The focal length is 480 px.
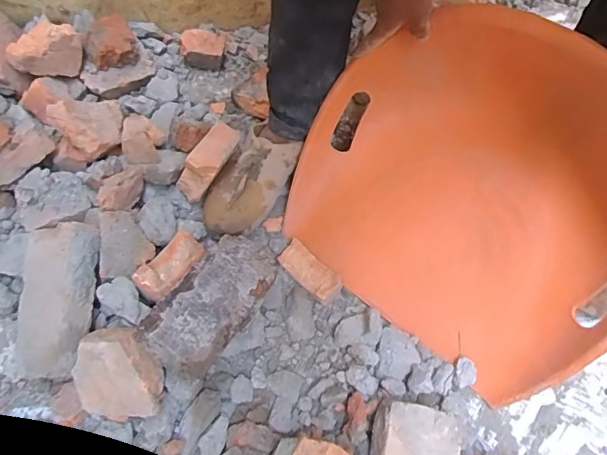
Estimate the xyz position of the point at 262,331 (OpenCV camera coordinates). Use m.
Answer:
(-0.052, 0.133, 0.614)

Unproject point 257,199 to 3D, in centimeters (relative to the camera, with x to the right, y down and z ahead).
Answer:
(-6.5, -4.0, 67.6)

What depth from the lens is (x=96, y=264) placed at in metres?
0.586

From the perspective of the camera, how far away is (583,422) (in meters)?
0.612

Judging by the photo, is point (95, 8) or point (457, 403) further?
point (95, 8)

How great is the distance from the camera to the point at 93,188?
65.8cm

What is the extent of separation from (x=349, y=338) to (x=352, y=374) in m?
0.048

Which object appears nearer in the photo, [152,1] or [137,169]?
[137,169]

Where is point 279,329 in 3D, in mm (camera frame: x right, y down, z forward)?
(-31, 132, 618)

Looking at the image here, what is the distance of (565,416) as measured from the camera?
612 millimetres

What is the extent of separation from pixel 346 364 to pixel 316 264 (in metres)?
0.138

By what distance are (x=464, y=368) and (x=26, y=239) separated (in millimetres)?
589

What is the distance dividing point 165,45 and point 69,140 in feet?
0.957

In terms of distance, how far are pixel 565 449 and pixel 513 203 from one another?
31.4cm

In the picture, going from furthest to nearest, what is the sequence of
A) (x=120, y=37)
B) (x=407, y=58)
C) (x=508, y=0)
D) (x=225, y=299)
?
1. (x=508, y=0)
2. (x=120, y=37)
3. (x=407, y=58)
4. (x=225, y=299)

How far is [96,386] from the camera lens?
537mm

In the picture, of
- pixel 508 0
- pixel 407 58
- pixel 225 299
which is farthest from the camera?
pixel 508 0

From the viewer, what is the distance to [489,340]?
1.988ft

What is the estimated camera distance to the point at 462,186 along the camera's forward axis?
2.101ft

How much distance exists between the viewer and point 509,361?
590mm

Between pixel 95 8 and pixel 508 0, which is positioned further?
pixel 508 0

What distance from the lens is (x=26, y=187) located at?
666mm

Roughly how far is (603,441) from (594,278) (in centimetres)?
21.7
